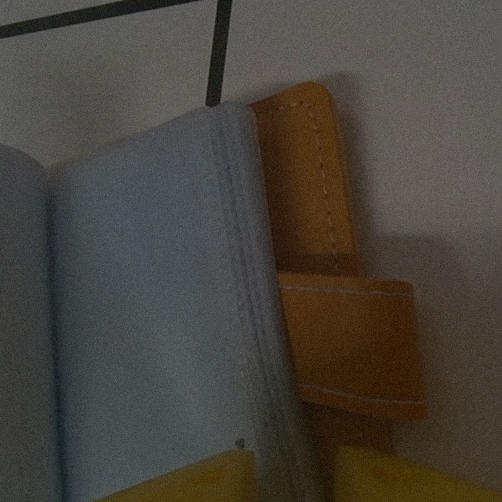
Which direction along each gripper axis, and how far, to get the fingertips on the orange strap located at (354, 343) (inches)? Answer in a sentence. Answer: To touch the orange strap located at (354, 343), the robot must shift its gripper 0.3 in to the right, 1.1 in up and 0.1 in forward.
